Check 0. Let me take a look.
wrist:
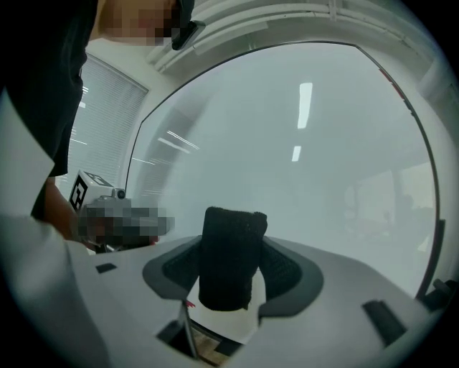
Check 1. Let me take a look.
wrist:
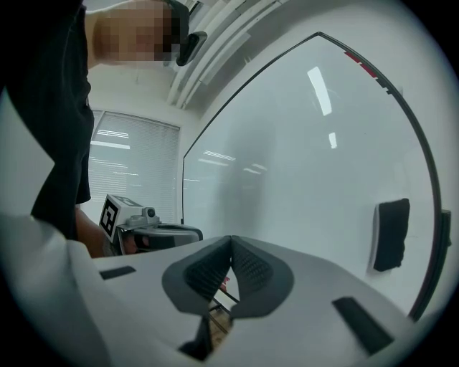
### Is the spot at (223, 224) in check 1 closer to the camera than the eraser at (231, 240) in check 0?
no

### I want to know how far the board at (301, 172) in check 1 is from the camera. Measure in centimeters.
approx. 21.3 centimetres

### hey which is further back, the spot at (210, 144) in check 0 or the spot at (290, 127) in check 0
the spot at (210, 144) in check 0

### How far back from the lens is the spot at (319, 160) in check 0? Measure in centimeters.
approx. 13.5 centimetres

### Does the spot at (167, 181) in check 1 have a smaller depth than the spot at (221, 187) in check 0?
no

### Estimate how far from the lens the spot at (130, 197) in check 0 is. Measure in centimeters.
approx. 47.3 centimetres

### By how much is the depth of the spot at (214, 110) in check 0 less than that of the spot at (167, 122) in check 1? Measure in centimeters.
104.6 centimetres

